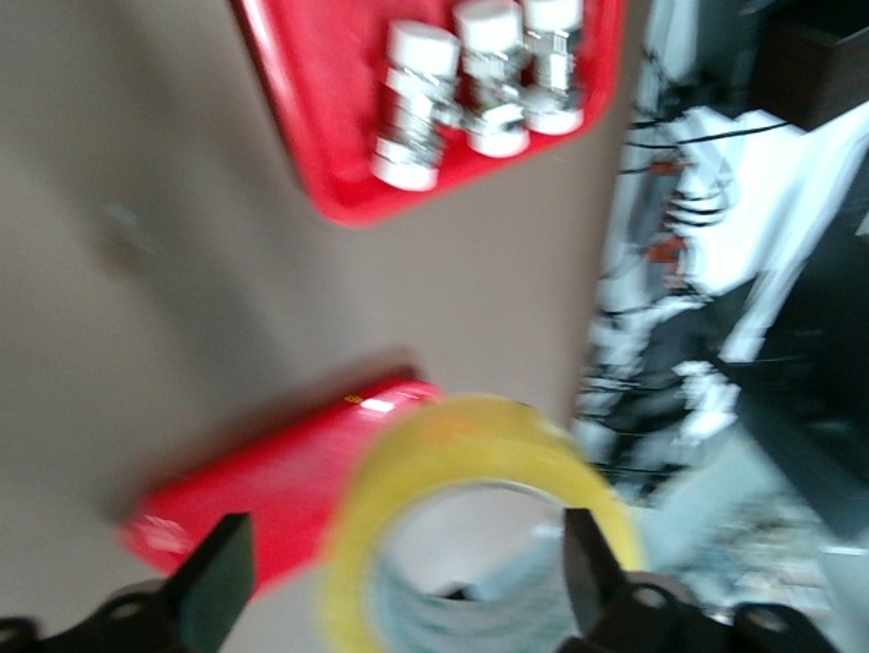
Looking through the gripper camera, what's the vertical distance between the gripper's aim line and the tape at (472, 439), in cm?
1.4 up
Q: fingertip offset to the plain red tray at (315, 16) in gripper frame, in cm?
6.9 to the left; 22.4 up; 19.0 forward
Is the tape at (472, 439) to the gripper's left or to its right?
right
